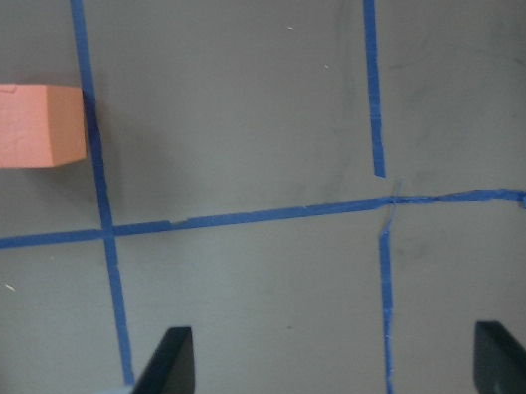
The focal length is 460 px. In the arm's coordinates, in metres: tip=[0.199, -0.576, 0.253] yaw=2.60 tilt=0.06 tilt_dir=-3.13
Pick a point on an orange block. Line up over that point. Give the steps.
Orange block: at (30, 124)
Spot straight below the gripper: (297, 213)
Offset right in the image: about -0.197 m
Offset up in the image: about 0.081 m
Image right, in the arm's axes = (cos(yaw), sin(yaw)) = (cos(2.60), sin(2.60)) = (-0.857, 0.516)
Image up, in the arm's axes = (-sin(yaw), cos(yaw)) = (-0.516, -0.857)
Move = offset right * image right + offset up * image up = -0.197 * (-0.857, 0.516) + 0.081 * (-0.516, -0.857) = (0.127, -0.171) m
Target = tip + move = (0.199, -0.576) + (0.127, -0.171) = (0.326, -0.747) m
Length of the move = sqrt(0.127^2 + (-0.171)^2) = 0.213 m
Lined up before the move (within 0.02 m)? 0.213 >= 0.02, so no
